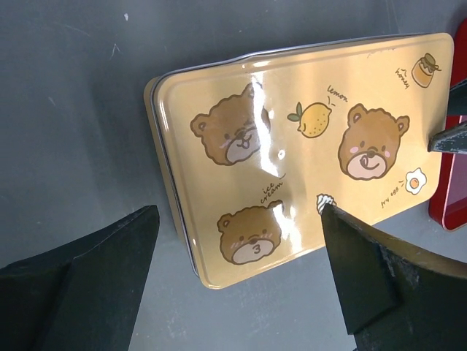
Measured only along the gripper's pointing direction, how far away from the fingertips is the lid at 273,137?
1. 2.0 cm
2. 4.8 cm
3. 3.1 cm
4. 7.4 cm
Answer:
3.
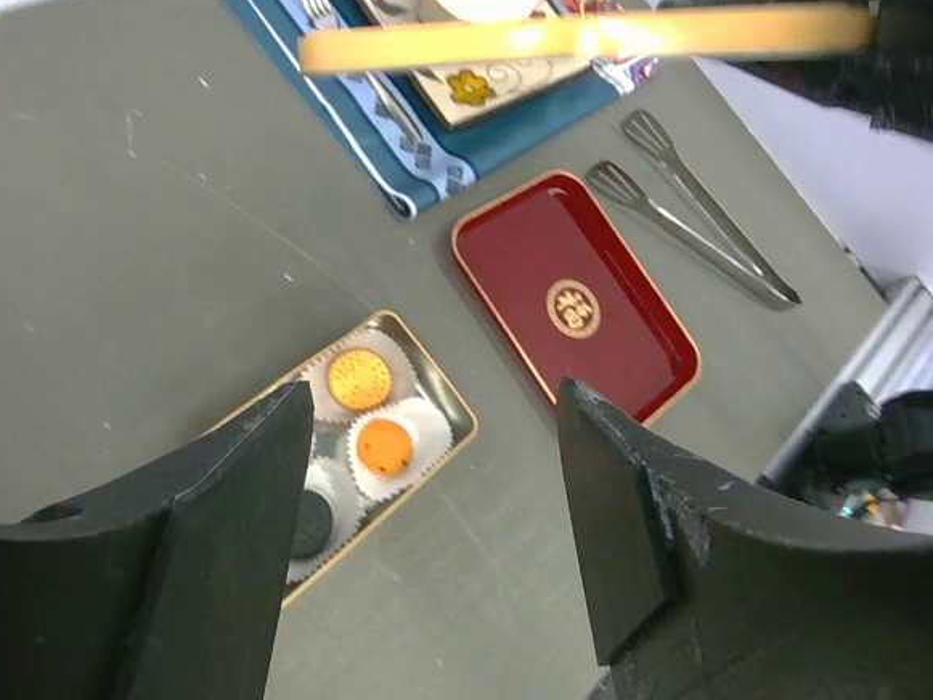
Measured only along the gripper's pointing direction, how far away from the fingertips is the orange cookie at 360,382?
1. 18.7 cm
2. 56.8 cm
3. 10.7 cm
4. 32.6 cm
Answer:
1.
